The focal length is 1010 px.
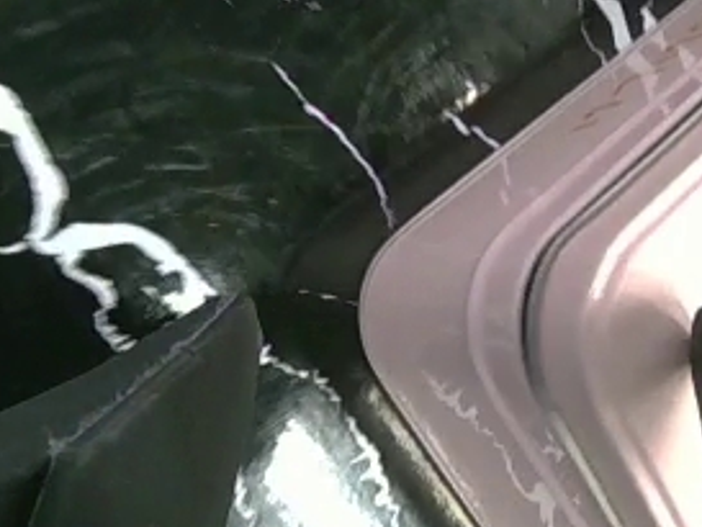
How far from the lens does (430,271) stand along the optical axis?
0.179 m

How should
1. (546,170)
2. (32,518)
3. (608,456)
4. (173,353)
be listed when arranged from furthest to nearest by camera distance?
(546,170) → (608,456) → (173,353) → (32,518)

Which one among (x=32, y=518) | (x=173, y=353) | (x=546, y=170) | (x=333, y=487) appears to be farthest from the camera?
(x=333, y=487)

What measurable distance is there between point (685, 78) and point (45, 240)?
12.0 centimetres

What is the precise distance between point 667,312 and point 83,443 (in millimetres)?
89

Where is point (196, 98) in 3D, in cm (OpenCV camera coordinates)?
(-2.9, -3.1, 19.3)

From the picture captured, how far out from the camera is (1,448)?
94mm

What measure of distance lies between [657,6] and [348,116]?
8.9 cm

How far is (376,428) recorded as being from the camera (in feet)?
0.682

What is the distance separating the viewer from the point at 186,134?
192mm

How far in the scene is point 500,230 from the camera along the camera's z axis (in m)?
0.169

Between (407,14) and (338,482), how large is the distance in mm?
97

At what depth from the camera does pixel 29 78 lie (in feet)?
0.594

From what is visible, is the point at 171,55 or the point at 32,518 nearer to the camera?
the point at 32,518

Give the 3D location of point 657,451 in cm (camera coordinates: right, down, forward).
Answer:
(4.6, 2.8, 14.7)

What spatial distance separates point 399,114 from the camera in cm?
21.0

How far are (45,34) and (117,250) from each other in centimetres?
4.0

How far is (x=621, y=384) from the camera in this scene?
0.471 feet

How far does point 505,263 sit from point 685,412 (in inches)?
1.42

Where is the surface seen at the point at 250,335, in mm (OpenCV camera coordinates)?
(-15, 11, 154)

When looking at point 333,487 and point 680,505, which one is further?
point 333,487

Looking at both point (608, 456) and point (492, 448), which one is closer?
point (608, 456)

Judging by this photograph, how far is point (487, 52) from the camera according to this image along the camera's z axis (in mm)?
218
